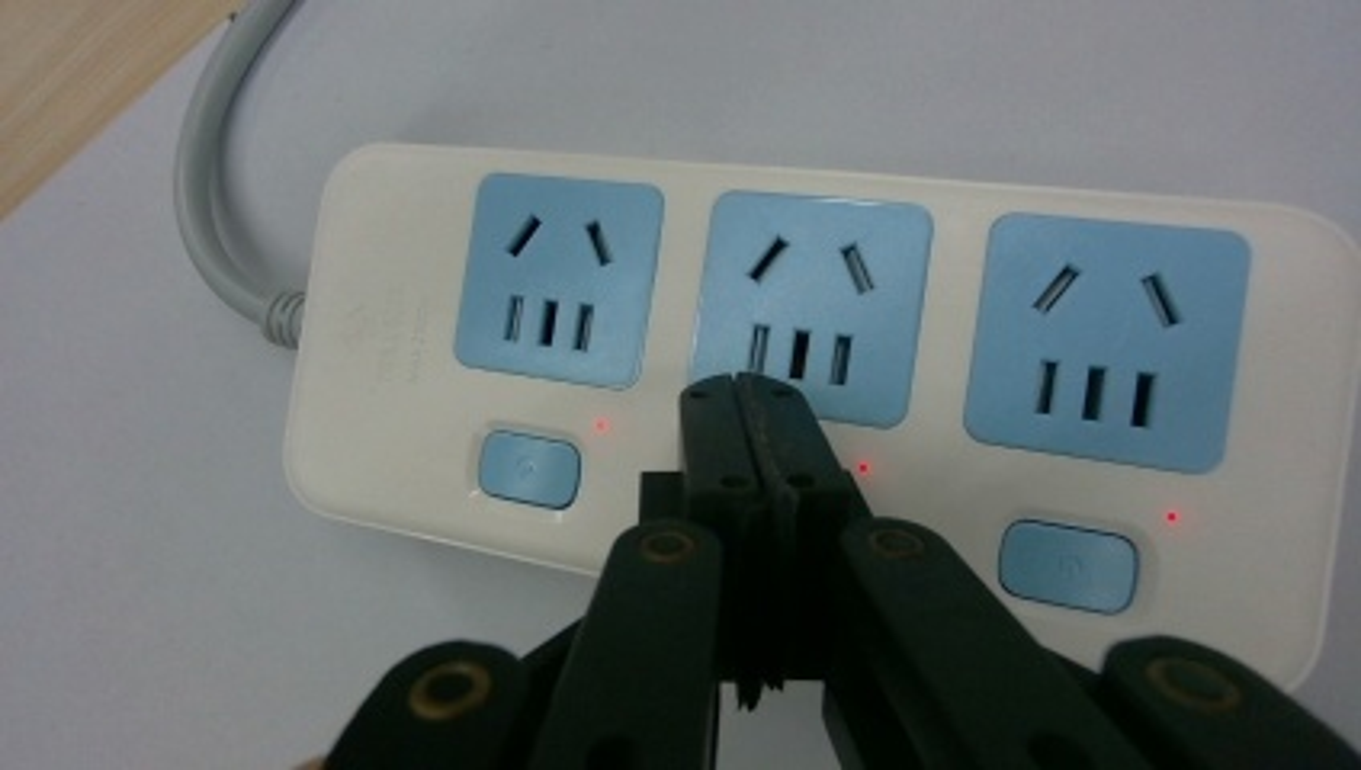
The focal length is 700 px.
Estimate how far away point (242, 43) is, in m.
0.168
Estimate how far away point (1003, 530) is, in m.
0.100
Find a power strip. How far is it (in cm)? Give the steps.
Pixel: (1064, 354)
Endpoints: (302, 335), (1345, 453)
Span in pixels = sqrt((1345 - 302)^2 + (453 - 335)^2) = 1050 px
True span: about 16.3 cm
Depth = focal length * true span / span in pixels = 700 * 16.3 / 1050 = 10.9 cm
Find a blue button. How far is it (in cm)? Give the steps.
Pixel: (1070, 569)
Endpoints: (1062, 603), (1075, 530)
Span in pixels = sqrt((1075 - 1062)^2 + (603 - 530)^2) = 74 px
True span: about 1.1 cm
Depth = focal length * true span / span in pixels = 700 * 1.1 / 74 = 10.4 cm
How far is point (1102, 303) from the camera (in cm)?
9.8
